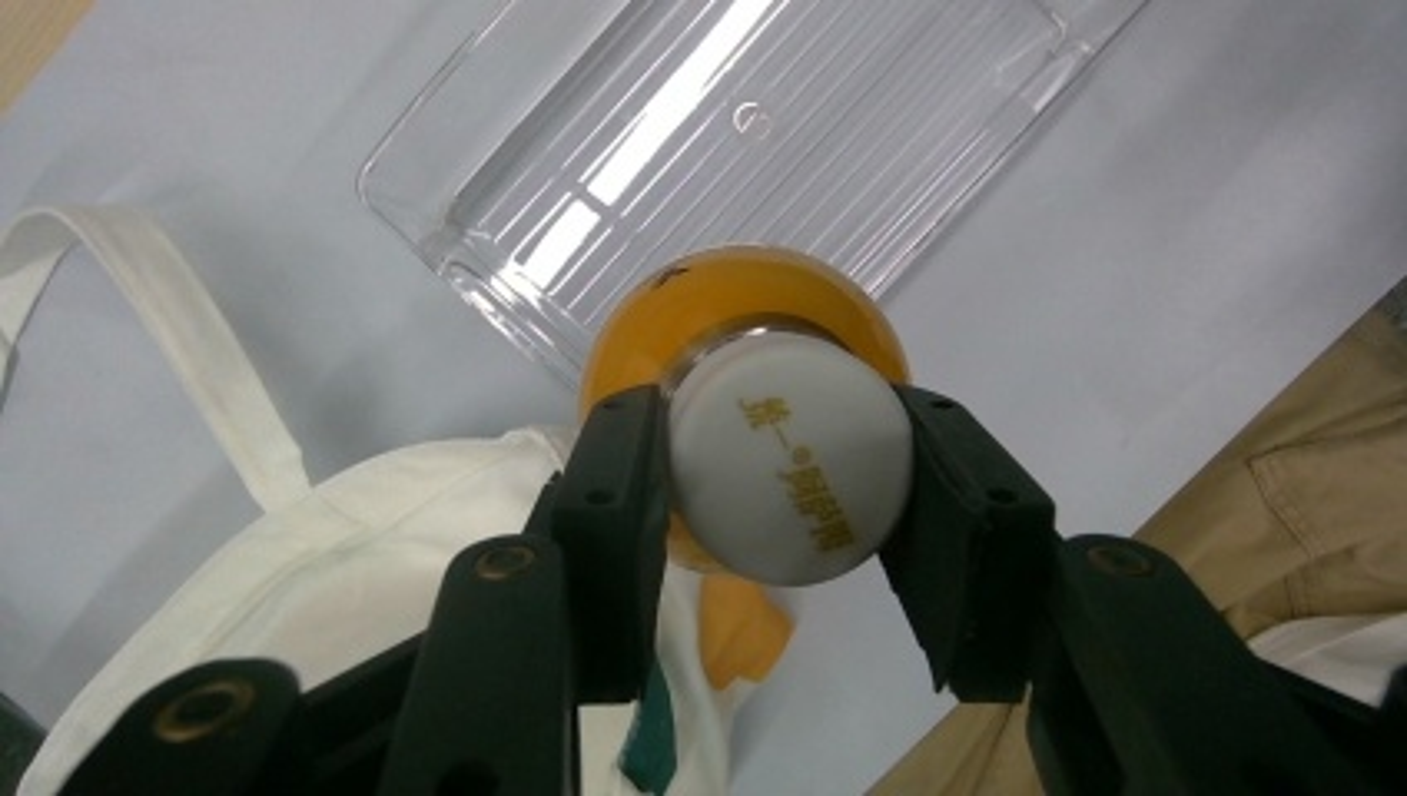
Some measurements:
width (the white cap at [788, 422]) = 30 mm
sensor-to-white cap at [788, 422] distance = 90 mm
